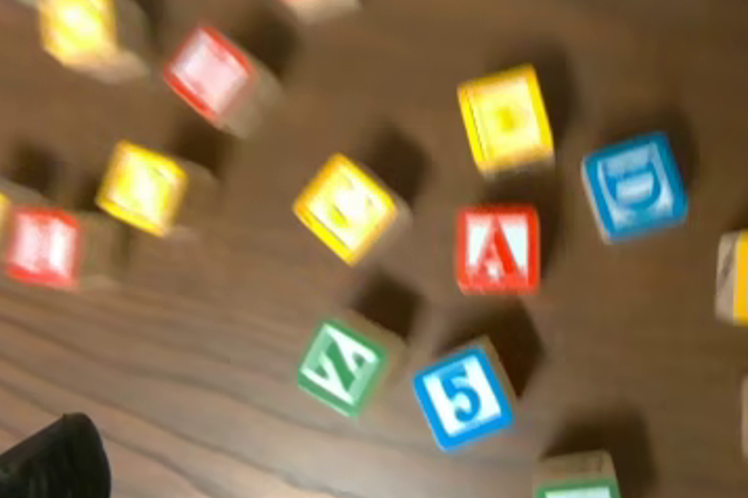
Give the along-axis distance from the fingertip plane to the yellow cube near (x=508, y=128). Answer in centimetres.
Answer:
approximately 17.3 centimetres
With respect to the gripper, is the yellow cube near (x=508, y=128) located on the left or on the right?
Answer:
right
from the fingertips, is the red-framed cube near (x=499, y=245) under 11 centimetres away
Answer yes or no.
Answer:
no
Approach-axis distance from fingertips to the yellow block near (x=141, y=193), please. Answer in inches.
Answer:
approximately 7.3 inches
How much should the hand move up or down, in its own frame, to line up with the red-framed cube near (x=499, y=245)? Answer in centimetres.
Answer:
down: 4.9 centimetres
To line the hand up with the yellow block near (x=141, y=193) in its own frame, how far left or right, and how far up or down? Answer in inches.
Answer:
left: 4.7 inches; down: 1.7 inches
